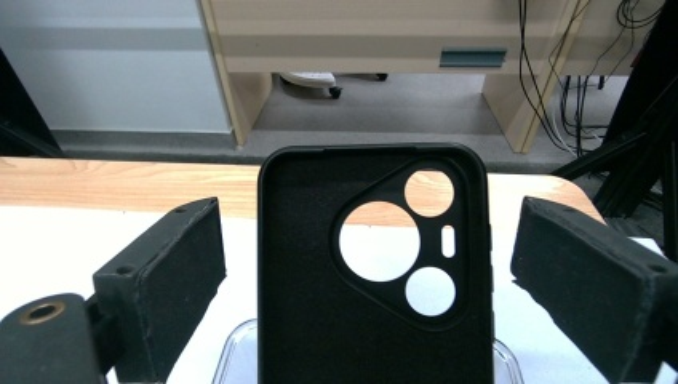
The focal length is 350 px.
the black phone case at [371, 264] camera range: 23.5 centimetres
line length the point at [486, 42] to the black phone case at [371, 264]: 115.1 centimetres
the point at [251, 61] range from camera: 127.6 centimetres
depth difference (the point at [370, 26] farther than the point at [654, 352]): 108.6 centimetres
the point at [486, 42] range from camera: 113.8 centimetres
